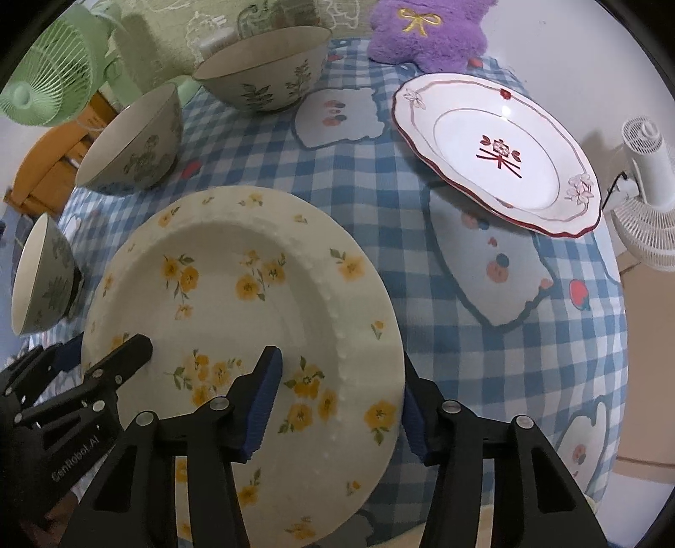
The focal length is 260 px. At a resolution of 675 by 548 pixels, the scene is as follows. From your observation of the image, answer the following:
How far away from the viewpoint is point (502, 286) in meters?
0.131

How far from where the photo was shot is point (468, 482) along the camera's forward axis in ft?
0.142

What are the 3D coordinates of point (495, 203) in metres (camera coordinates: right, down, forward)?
(0.084, -0.045, 0.112)

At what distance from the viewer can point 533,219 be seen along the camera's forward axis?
0.354 feet

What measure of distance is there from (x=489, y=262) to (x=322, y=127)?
0.534 feet

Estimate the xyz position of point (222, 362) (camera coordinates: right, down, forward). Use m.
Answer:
(-0.061, 0.039, 0.128)

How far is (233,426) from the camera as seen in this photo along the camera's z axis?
67 mm

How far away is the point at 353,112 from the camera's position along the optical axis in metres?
0.187

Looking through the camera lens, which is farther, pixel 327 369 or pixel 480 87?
pixel 480 87

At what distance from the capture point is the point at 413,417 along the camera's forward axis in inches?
3.06

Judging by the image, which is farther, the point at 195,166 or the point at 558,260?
the point at 195,166

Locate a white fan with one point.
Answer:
(645, 168)

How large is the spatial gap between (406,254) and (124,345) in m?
0.173

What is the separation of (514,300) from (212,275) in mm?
179

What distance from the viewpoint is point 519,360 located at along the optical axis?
0.383 feet

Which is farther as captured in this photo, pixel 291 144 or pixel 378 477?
pixel 291 144

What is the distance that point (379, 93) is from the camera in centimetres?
19.0

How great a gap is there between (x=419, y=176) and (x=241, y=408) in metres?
0.167
